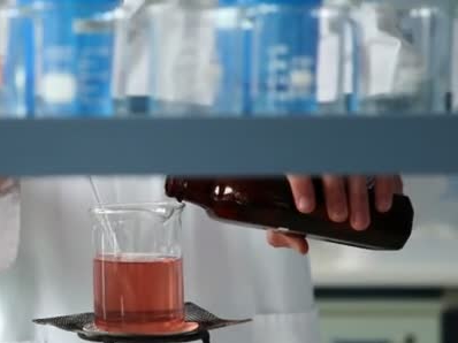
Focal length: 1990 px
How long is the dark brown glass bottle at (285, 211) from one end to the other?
23 cm
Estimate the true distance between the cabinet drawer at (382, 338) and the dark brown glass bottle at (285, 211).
167 cm
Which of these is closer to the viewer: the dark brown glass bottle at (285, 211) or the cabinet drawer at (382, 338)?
The dark brown glass bottle
